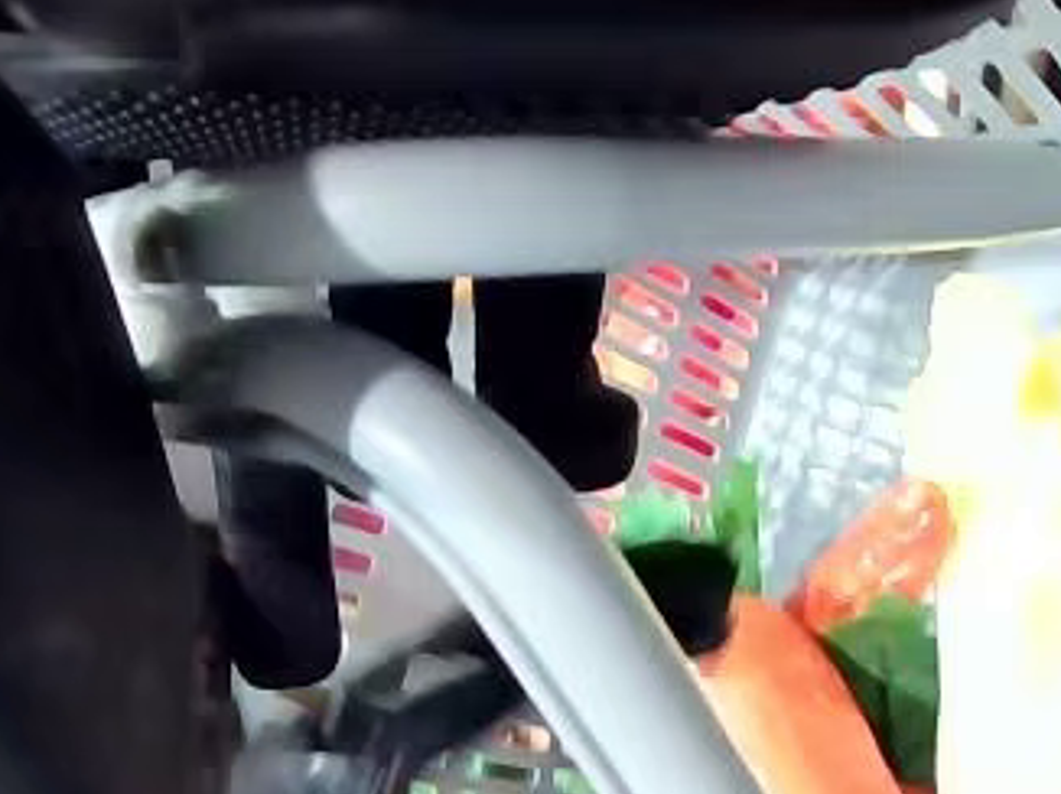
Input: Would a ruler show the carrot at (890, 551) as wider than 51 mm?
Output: no
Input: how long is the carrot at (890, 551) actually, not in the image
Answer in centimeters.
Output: In real life, the carrot at (890, 551) is about 6.0 cm long.
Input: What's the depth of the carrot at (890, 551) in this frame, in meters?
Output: The depth of the carrot at (890, 551) is 0.310 m.
